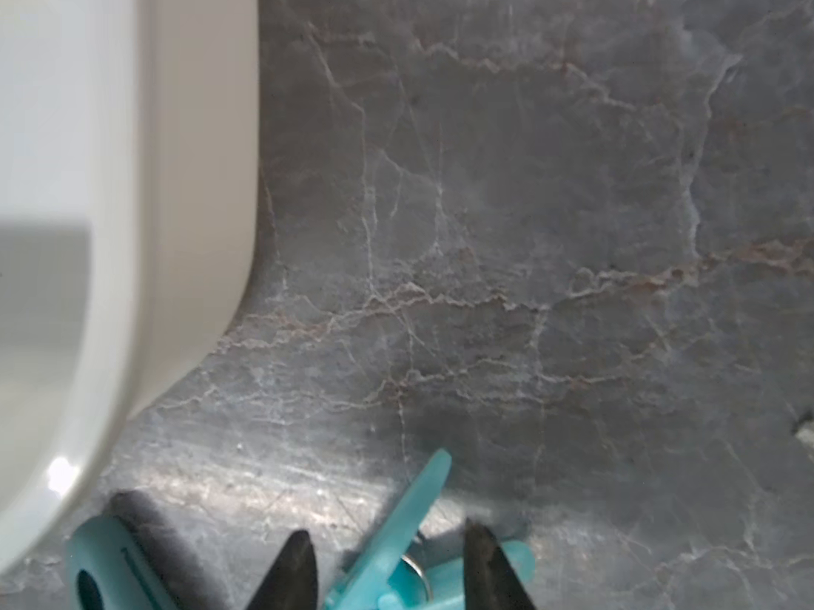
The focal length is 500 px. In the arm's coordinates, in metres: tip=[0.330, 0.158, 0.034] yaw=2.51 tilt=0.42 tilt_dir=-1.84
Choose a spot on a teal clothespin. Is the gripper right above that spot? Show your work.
Teal clothespin: pixel (397, 586)
Where the gripper would land: (398, 495)
Gap right in the picture: about 0.000 m
Gap up in the picture: about -0.017 m
Picture right, in the arm's axes = (cos(yaw), sin(yaw)) = (cos(2.51), sin(2.51)) = (-0.807, 0.590)
Picture up, in the arm's axes = (-sin(yaw), cos(yaw)) = (-0.590, -0.807)
Move = gap right * picture right + gap up * picture up = 0.000 * (-0.807, 0.590) + (-0.017) * (-0.590, -0.807) = (0.010, 0.014) m
Goal = tip + move = (0.330, 0.158) + (0.010, 0.014) = (0.340, 0.172) m
Length of the move = sqrt(0.010^2 + 0.014^2) = 0.017 m
Lined up (within 0.02 m)? 0.017 < 0.02, so yes
